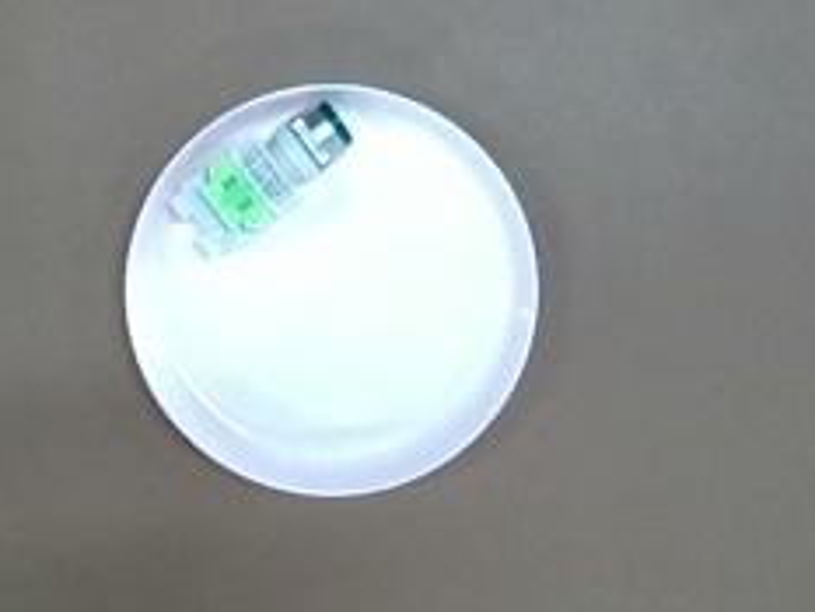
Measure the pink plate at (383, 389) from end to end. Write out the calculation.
Real size ≈ 18.7 cm
Edge pixels: (124, 290), (540, 290)
Size in the image = 540 − 124 = 416 px
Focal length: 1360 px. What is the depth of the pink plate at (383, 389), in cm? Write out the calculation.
Distance from the camera = focal length × real size ÷ size in the image = 1360 × 18.7 ÷ 416 = 61.1 cm
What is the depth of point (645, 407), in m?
0.621
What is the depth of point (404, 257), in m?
0.619
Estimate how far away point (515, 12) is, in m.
0.614
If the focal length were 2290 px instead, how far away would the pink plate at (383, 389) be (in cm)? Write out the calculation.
Distance from the camera = focal length × real size ÷ size in the image = 2290 × 18.7 ÷ 416 = 102.9 cm
